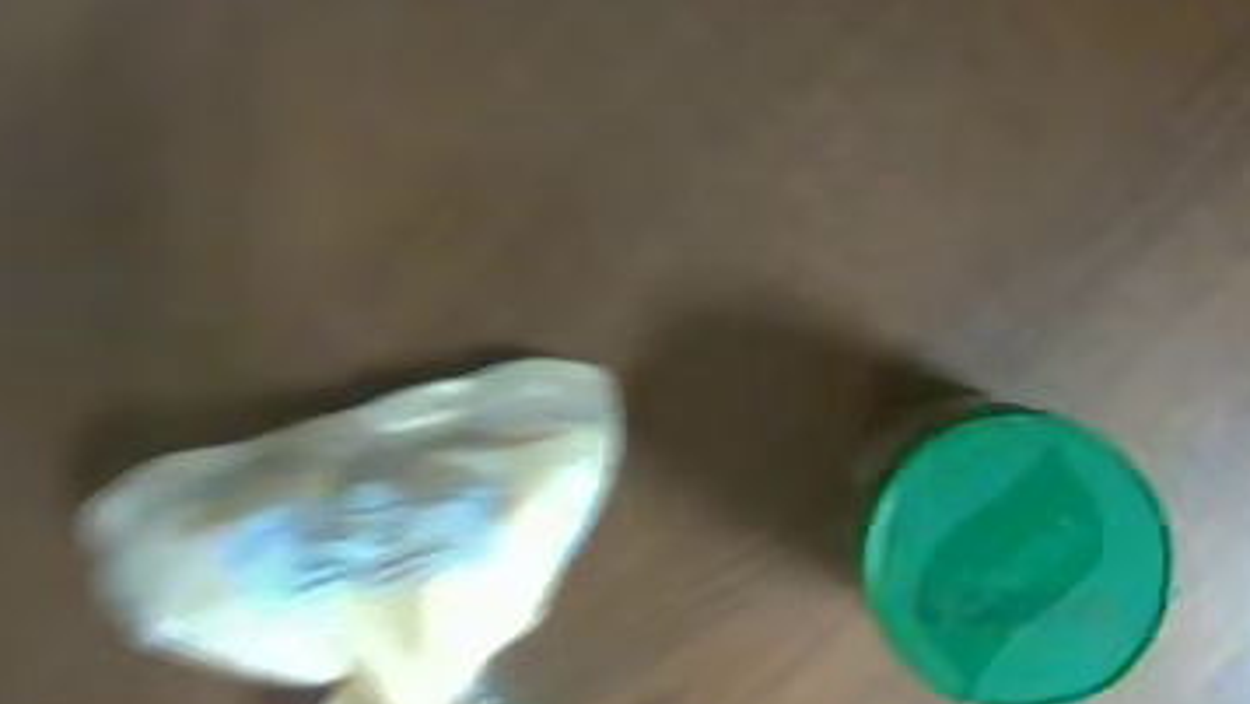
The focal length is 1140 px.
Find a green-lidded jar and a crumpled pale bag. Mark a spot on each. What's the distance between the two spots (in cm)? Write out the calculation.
Green-lidded jar: at (1010, 555), depth ~ 24.5 cm
Crumpled pale bag: at (414, 618), depth ~ 26.3 cm
Difference in the image plane ~ 13.4 cm
Depth difference = 26.3 - 24.5 = 1.8 cm
Total distance = sqrt(difference in the image plane**2 + depth difference**2) = sqrt(13.4**2 + 1.8**2) = 13.5 cm
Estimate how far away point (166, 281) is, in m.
0.344
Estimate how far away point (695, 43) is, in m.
0.332
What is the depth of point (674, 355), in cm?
33.3
